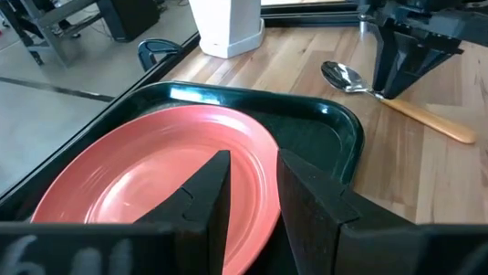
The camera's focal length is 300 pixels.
### How far from the camera would you say the plate near (155, 174) is?
A. 34 centimeters
B. 72 centimeters
A

### Along the gripper frame's vertical axis, how far is the plate near (155, 174) from where the gripper points?
A. 13 centimeters up
B. 13 centimeters down
B

### The plate near (155, 174), relative to the gripper: left side or right side?
A. left
B. right
A

